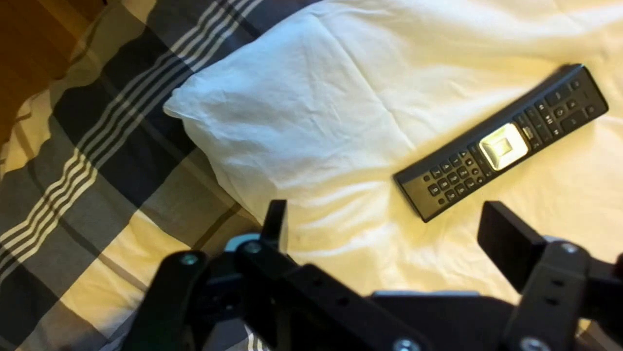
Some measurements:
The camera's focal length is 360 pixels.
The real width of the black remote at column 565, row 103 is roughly 0.048 meters.
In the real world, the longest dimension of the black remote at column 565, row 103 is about 0.195 meters.
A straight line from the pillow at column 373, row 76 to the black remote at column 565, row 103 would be 0.172 meters long.
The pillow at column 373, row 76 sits 0.334 meters from the camera.
